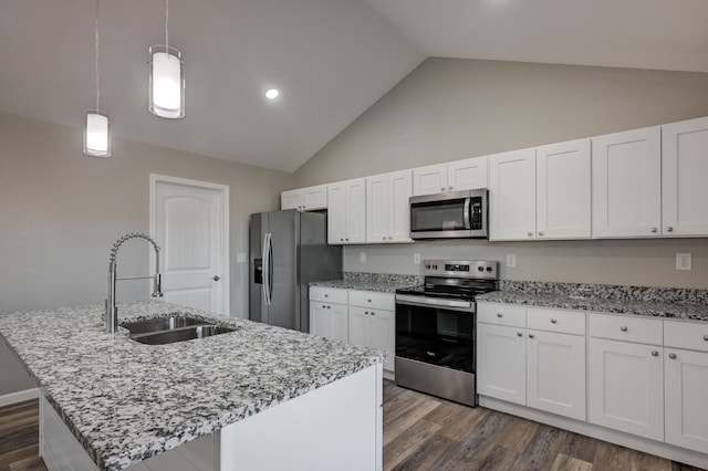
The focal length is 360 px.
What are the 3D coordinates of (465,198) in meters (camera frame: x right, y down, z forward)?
(0.95, -0.32, 3.12)

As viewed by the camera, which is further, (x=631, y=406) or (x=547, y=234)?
(x=547, y=234)

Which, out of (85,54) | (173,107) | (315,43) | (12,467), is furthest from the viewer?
(315,43)

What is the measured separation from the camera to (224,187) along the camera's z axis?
4.34 metres

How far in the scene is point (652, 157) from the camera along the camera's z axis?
235cm

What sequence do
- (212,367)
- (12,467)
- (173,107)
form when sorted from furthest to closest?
(12,467)
(173,107)
(212,367)

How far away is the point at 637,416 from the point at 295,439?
2275 millimetres

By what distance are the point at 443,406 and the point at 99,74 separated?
3752mm

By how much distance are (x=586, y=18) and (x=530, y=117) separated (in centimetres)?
102

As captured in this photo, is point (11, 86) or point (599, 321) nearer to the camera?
point (599, 321)

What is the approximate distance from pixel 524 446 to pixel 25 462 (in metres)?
3.03

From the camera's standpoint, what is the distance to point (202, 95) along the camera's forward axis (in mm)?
3375

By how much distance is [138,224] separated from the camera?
3.63 meters

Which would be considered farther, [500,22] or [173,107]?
[500,22]

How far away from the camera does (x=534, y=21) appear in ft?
7.94

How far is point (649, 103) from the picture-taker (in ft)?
8.56

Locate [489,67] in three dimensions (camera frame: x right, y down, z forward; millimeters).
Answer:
(1262, -1561, 3389)

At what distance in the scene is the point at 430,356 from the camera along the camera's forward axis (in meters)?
3.04

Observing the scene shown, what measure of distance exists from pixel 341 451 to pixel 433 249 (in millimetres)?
2746

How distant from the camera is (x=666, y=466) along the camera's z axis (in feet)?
6.88

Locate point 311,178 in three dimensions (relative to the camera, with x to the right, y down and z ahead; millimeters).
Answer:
(-577, -772, 4930)

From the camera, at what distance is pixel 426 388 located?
3.05 metres

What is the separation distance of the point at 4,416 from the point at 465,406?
3511mm
